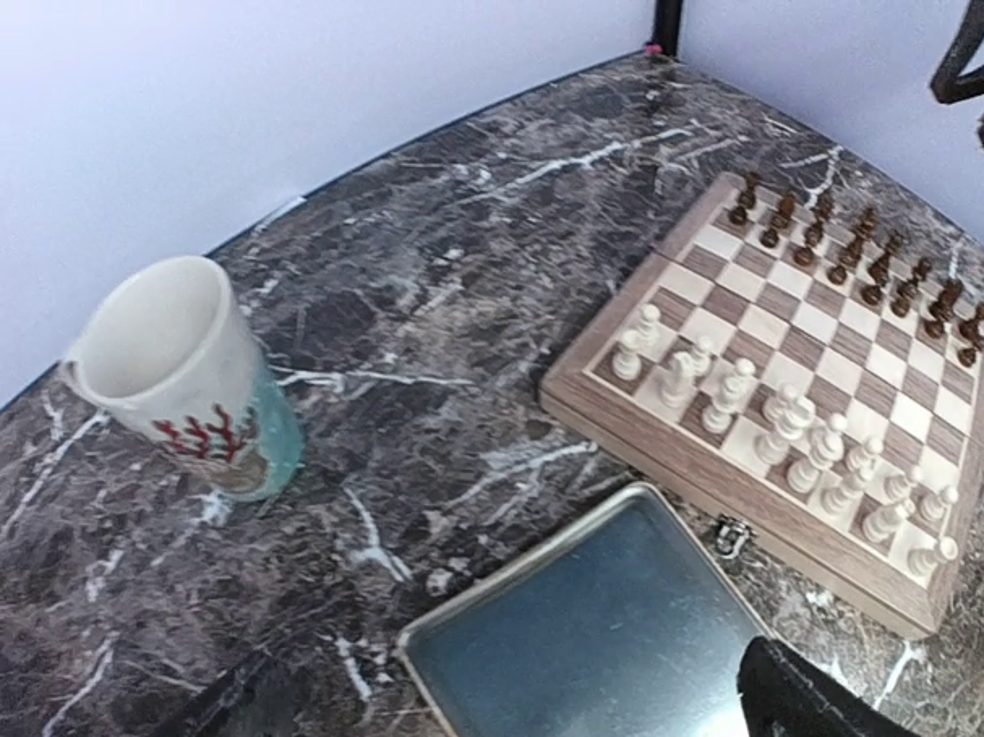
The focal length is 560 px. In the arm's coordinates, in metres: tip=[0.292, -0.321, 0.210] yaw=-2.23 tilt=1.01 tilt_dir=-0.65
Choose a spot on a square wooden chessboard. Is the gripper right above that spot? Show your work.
Square wooden chessboard: pixel (866, 363)
Going straight down, the gripper lands at: (529, 709)
Offset right in the image ≈ 0.241 m
Offset up in the image ≈ 0.189 m
Image right, in the arm's axes = (cos(yaw), sin(yaw)) = (cos(-2.23), sin(-2.23)) = (-0.612, -0.790)
Image up, in the arm's axes = (-sin(yaw), cos(yaw)) = (0.790, -0.612)
Move = offset right * image right + offset up * image up = 0.241 * (-0.612, -0.790) + 0.189 * (0.790, -0.612) = (0.002, -0.306) m
Target = tip + move = (0.292, -0.321) + (0.002, -0.306) = (0.294, -0.627) m
Length of the move = sqrt(0.002^2 + (-0.306)^2) = 0.306 m
Lined up (within 0.02 m)? 0.306 >= 0.02, so no
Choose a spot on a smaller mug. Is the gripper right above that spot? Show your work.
Smaller mug: pixel (167, 357)
Going straight down, the gripper lands at: (529, 709)
Offset right in the image ≈ -0.207 m
Offset up in the image ≈ 0.174 m
Image right, in the arm's axes = (cos(yaw), sin(yaw)) = (cos(-2.23), sin(-2.23)) = (-0.612, -0.790)
Image up, in the arm's axes = (-sin(yaw), cos(yaw)) = (0.790, -0.612)
Move = offset right * image right + offset up * image up = -0.207 * (-0.612, -0.790) + 0.174 * (0.790, -0.612) = (0.264, 0.057) m
Target = tip + move = (0.292, -0.321) + (0.264, 0.057) = (0.556, -0.264) m
Length of the move = sqrt(0.264^2 + 0.057^2) = 0.270 m
Lined up (within 0.02 m)? 0.270 >= 0.02, so no
